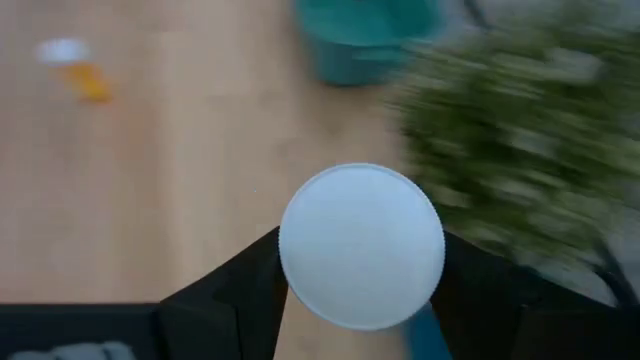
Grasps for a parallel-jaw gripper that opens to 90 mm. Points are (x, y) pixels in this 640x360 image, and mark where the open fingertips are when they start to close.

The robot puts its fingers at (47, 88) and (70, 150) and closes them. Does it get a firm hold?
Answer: No

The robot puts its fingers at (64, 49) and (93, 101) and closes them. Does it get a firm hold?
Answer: Yes

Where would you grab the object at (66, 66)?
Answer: [[54, 85], [103, 63]]

